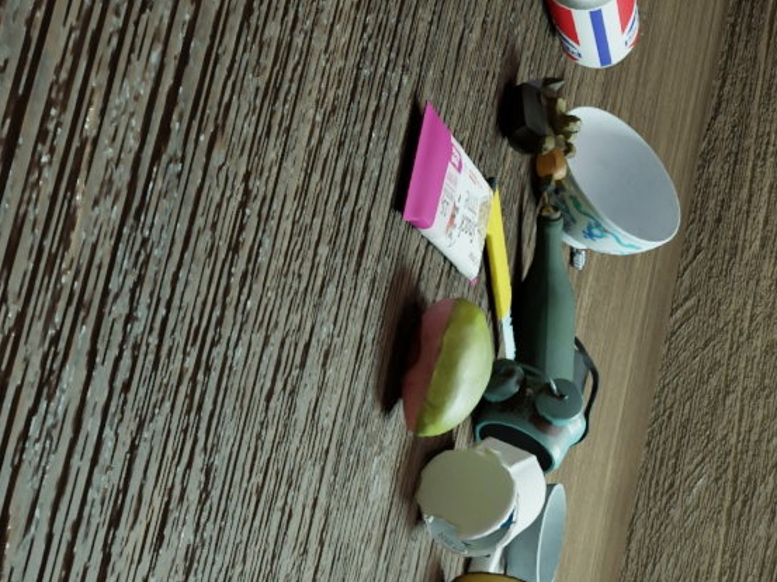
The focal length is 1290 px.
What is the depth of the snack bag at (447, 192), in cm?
82.8
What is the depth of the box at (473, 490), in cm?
93.9
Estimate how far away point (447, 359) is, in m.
0.799
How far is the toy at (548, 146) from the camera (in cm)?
97.4
